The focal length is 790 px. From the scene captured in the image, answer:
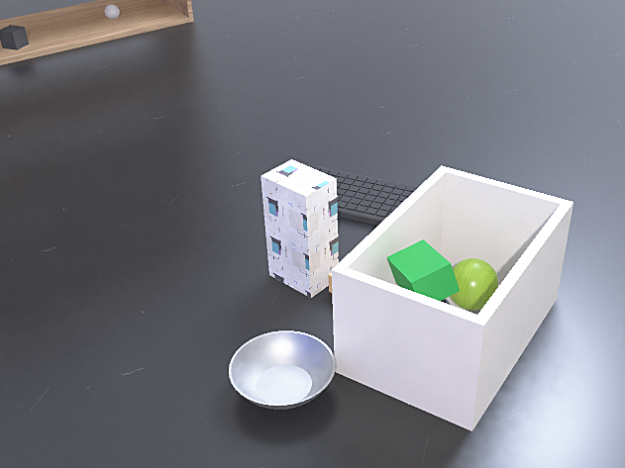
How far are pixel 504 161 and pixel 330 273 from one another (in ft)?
1.69

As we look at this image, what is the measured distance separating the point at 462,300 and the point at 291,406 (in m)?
0.30

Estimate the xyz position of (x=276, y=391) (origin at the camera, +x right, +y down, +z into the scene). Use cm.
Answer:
(-4.6, 20.4, 102.1)

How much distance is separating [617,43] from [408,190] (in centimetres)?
95.1

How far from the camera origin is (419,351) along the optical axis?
3.079ft

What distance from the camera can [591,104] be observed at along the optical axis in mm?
1702

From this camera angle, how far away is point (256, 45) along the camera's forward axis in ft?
6.78

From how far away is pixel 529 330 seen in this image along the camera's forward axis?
3.486ft

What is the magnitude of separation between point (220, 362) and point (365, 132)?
716mm

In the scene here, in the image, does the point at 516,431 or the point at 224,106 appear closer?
the point at 516,431

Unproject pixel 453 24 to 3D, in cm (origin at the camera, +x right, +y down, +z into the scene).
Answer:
(38.6, -57.6, 214.9)

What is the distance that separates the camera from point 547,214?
3.540 feet

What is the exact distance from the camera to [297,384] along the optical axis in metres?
1.03

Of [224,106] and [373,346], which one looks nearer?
[373,346]

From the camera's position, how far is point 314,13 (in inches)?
88.93

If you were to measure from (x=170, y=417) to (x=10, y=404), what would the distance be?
8.39 inches

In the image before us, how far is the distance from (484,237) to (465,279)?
0.312ft

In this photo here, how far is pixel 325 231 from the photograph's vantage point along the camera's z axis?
1.15 meters

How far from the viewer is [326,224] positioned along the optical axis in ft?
3.75

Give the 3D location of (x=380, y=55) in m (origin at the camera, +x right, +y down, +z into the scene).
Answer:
(0.172, -0.448, 1.975)
